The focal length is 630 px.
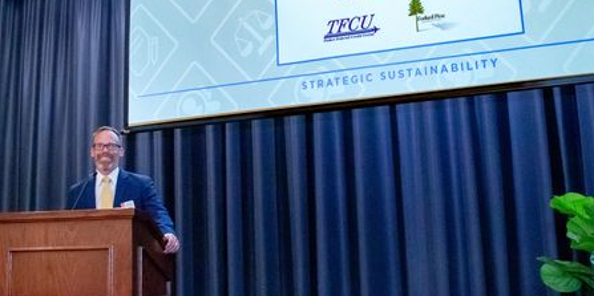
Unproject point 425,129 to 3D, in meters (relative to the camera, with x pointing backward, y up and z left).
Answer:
(-3.13, 0.09, -0.64)

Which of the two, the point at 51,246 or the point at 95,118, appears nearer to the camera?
the point at 51,246

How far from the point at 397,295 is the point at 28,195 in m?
2.22

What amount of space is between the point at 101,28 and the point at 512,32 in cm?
238

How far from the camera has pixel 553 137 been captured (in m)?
3.06

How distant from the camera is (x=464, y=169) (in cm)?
305

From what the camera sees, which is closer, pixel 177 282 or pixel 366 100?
pixel 366 100

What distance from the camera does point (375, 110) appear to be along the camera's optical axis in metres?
3.24

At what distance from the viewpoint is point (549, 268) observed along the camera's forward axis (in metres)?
2.32

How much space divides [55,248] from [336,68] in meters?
1.41

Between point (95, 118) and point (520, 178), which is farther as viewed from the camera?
point (95, 118)

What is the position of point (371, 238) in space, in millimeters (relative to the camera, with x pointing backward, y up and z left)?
(-3126, -447, -368)

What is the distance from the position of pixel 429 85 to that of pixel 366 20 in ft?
1.34

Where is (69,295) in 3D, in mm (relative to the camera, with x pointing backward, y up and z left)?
(-1918, -456, 703)

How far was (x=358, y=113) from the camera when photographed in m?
3.26

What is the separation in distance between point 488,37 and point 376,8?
0.49 meters

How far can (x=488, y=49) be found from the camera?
2.60m

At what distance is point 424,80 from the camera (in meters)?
2.65

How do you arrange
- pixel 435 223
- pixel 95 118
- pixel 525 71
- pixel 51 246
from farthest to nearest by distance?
1. pixel 95 118
2. pixel 435 223
3. pixel 525 71
4. pixel 51 246

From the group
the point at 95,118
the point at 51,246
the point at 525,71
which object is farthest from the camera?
the point at 95,118

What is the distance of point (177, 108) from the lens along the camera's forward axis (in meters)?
2.97

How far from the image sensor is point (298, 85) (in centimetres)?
280

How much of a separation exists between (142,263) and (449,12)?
161 cm
